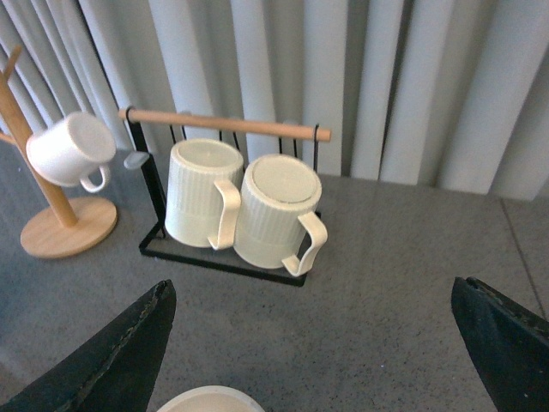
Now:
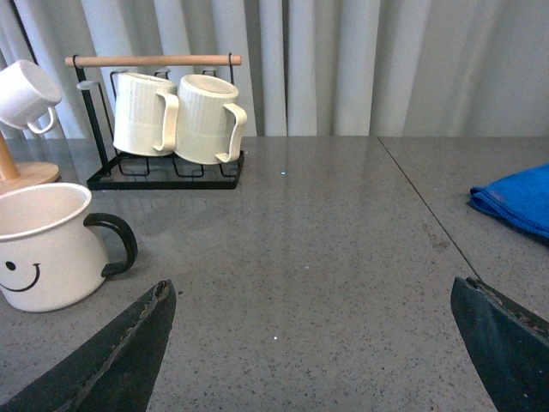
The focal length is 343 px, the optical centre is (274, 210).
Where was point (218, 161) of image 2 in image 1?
[284, 267]
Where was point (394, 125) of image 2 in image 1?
[527, 182]
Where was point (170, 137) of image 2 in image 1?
[227, 238]
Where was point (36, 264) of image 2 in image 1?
out of view
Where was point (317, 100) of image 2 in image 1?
[426, 145]
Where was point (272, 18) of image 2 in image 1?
[383, 42]
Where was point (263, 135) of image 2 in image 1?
[349, 175]
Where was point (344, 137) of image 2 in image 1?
[453, 195]
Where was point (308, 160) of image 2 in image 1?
[401, 239]
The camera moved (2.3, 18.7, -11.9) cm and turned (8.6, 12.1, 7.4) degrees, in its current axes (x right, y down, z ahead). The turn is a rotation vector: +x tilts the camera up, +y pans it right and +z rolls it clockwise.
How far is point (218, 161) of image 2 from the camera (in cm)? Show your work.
Same point in image 1: (284, 267)
Lens distortion: small
Without the rotation = (284, 267) rotated by (-8.6, -12.1, -7.4) degrees = (221, 326)
Shift in y = 326 - 161 = 165 px
Pixels from centre = 326 - 210 = 116 px
Depth = (focal length * move down - pixels from centre * move ahead) / shift = (343 * 18.7 - 116 * (-11.9)) / 165 = (6414.1 - (-1380.4)) / 165 = 7794.5 / 165 = 47.2 cm
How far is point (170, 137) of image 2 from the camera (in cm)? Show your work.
Same point in image 1: (227, 238)
Lens distortion: small
Without the rotation = (227, 238) rotated by (-8.6, -12.1, -7.4) degrees = (156, 305)
Shift in y = 305 - 137 = 168 px
Pixels from centre = 305 - 210 = 95 px
Depth = (focal length * move down - pixels from centre * move ahead) / shift = (343 * 18.7 - 95 * (-11.9)) / 168 = (6414.1 - (-1130.5)) / 168 = 7544.6 / 168 = 44.9 cm
